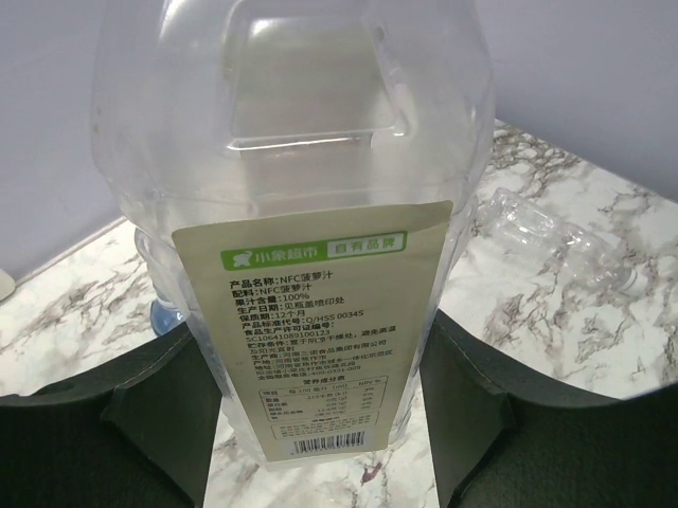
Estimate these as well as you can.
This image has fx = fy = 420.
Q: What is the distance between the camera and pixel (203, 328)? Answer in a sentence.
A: From the viewpoint of this photo, pixel (203, 328) is 9.7 centimetres away.
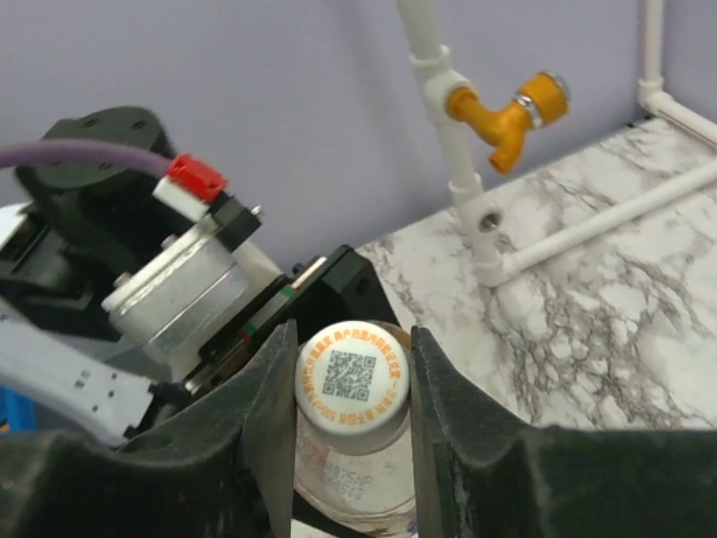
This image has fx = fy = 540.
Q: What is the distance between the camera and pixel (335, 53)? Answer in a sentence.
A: From the viewpoint of this photo, pixel (335, 53) is 64.7 centimetres away.
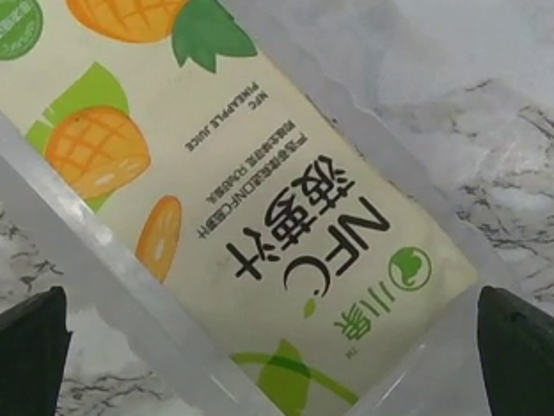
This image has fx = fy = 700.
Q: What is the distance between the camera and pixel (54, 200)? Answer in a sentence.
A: From the viewpoint of this photo, pixel (54, 200) is 15.5 centimetres away.
